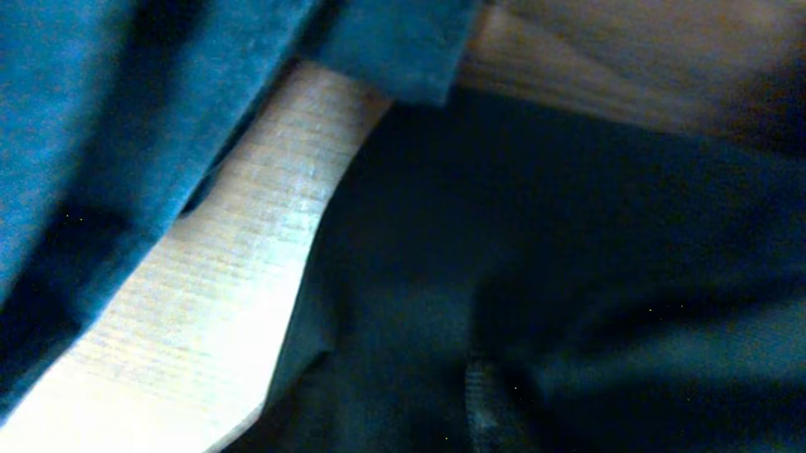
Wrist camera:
how far do the fingers have to go forward to get to the black fabric at (549, 307)
I need it in m. Use a full sentence.
Answer: The black fabric at (549, 307) lies ahead of the gripper tips, along the gripper axis, by 0.010 meters.
I want to point straight at the black fabric at (549, 307). In my camera view, up or down? Use a full sentence.
Answer: From the wrist cam's viewpoint, getting the tool on the black fabric at (549, 307) means going up.
does the gripper need to shift left to line up with the black fabric at (549, 307)
Answer yes or no.
Answer: no
